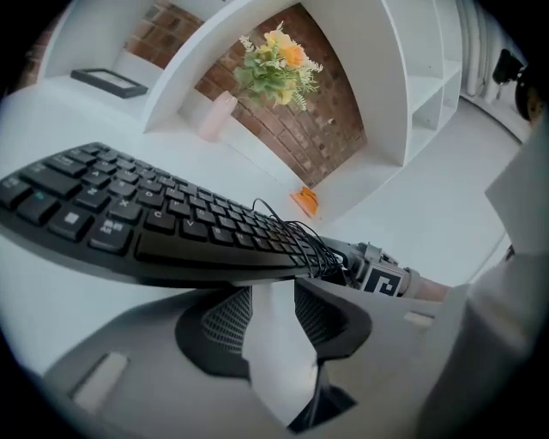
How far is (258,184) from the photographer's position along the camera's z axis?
369mm

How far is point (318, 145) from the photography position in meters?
0.599

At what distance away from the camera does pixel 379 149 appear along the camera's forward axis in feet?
1.669

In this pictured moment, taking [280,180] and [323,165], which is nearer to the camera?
[280,180]

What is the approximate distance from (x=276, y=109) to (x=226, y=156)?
308 millimetres

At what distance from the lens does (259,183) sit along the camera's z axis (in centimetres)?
37.8

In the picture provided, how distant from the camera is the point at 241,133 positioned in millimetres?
374

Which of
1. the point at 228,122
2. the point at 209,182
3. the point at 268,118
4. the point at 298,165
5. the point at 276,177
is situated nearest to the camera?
the point at 209,182

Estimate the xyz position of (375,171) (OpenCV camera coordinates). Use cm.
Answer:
(48.2, -22.9, 51.5)

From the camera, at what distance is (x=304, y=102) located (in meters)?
0.279

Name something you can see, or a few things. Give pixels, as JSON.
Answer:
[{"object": "keyboard", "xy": [154, 224]}]

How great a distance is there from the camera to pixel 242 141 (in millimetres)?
393

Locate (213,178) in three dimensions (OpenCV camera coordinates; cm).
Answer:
(-11.3, -7.1, 21.3)

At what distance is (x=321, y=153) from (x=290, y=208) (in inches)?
16.37

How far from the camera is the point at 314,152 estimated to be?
2.058 feet

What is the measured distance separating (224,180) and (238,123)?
25.0 cm

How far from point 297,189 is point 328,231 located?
265mm

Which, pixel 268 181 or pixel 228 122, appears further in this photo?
pixel 268 181
